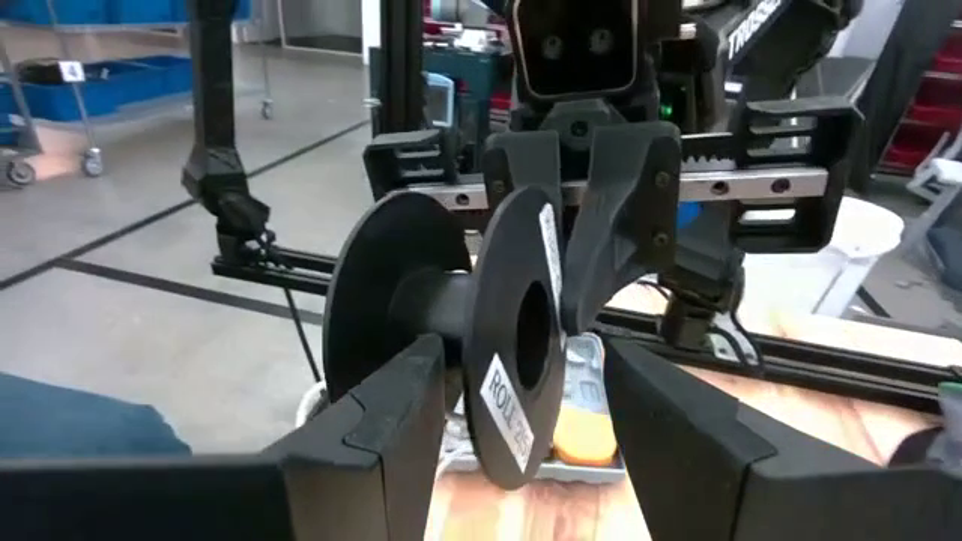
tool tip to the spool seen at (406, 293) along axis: 1.0 cm
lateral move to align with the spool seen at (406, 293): left by 2.9 cm
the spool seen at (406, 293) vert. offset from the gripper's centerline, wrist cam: up by 1.1 cm
